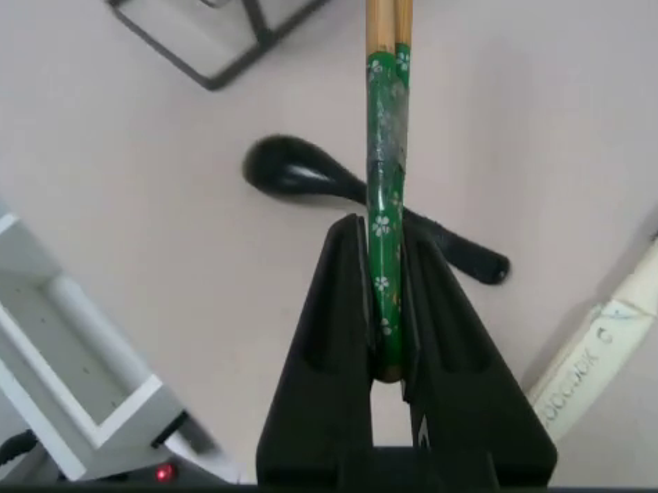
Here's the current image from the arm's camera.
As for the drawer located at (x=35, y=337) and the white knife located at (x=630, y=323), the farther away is the drawer.
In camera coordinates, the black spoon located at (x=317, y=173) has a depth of 26.2 cm.
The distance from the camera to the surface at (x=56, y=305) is 67.8 cm.
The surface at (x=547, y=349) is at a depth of 24.3 cm.
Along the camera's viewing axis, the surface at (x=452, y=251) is 25.2 cm out.
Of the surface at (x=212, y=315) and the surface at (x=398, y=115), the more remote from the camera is the surface at (x=212, y=315).
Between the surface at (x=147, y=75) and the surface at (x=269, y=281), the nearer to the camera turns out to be the surface at (x=269, y=281).
